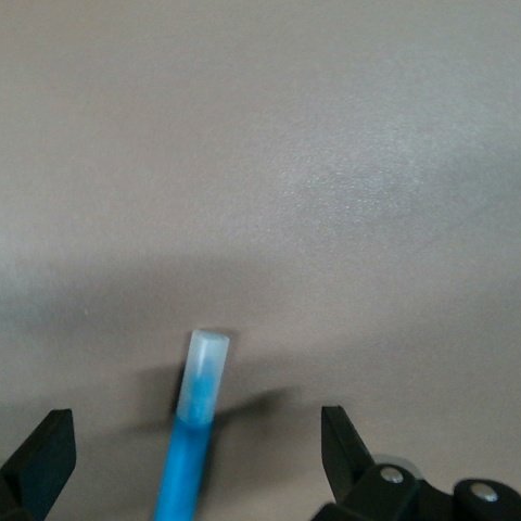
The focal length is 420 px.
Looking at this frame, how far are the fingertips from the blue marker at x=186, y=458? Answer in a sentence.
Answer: The straight-line distance between the gripper tips and the blue marker at x=186, y=458 is 2.2 cm.
